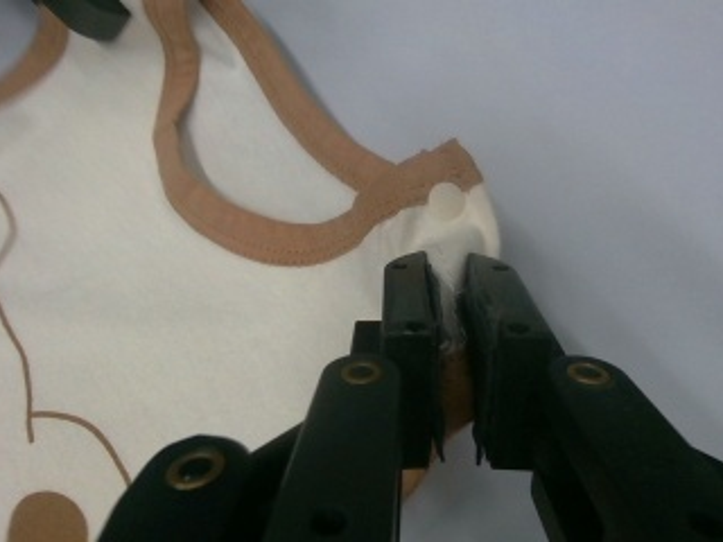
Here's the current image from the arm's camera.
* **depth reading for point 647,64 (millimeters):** 168
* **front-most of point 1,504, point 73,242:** point 1,504
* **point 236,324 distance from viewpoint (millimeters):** 132
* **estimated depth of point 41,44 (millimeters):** 195
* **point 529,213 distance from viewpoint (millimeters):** 150
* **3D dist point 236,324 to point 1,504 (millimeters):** 75
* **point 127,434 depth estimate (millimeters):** 117
